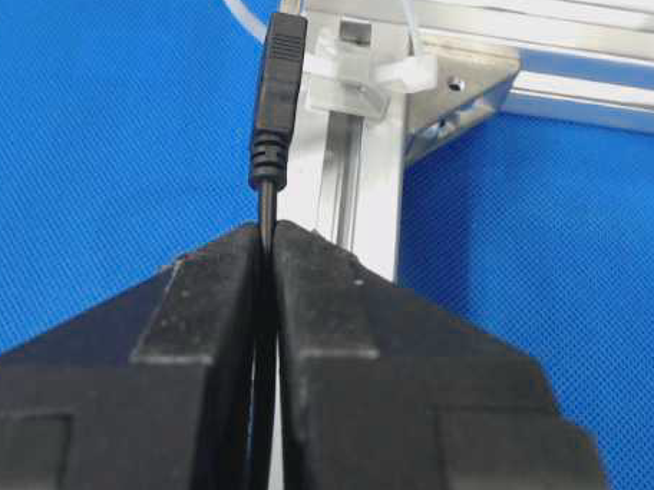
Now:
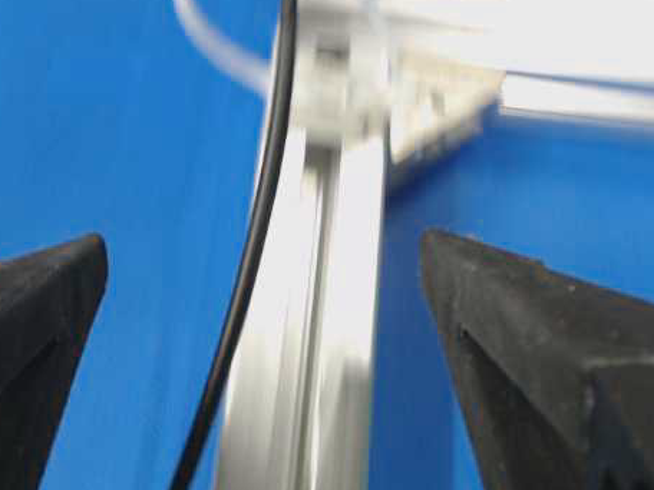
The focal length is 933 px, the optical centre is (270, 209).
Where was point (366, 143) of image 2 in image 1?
[385, 122]
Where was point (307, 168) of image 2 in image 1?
[329, 145]
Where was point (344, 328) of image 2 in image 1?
hidden
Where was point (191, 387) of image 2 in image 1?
hidden
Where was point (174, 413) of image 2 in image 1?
hidden
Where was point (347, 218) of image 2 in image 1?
[367, 192]
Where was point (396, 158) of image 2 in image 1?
[414, 136]
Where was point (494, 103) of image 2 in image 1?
[509, 87]
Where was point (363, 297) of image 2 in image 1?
[382, 269]
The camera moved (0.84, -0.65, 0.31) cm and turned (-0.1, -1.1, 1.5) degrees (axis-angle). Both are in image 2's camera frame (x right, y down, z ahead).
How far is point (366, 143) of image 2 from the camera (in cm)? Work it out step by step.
In image 1: (385, 122)
Lens distortion: small
With the camera's turn undone = (385, 122) rotated by (0.1, 1.1, -1.5) degrees = (401, 117)
Shift in x = 401 - 366 = 35 px
Pixels from centre = 401 - 270 = 131 px
Depth = (focal length × move right - pixels from centre × move ahead) / shift = (933 × 0.84 - 131 × 0.31) / 35 = (783.72 - 40.61) / 35 = 743.11 / 35 = 21.2 cm
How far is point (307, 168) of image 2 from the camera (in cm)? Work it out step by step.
In image 1: (329, 145)
Lens distortion: small
With the camera's turn undone = (329, 145) rotated by (0.1, 1.1, -1.5) degrees = (345, 142)
Shift in x = 345 - 307 = 38 px
Pixels from centre = 345 - 270 = 75 px
Depth = (focal length × move right - pixels from centre × move ahead) / shift = (933 × 0.84 - 75 × 0.31) / 38 = (783.72 - 23.25) / 38 = 760.47 / 38 = 20.0 cm
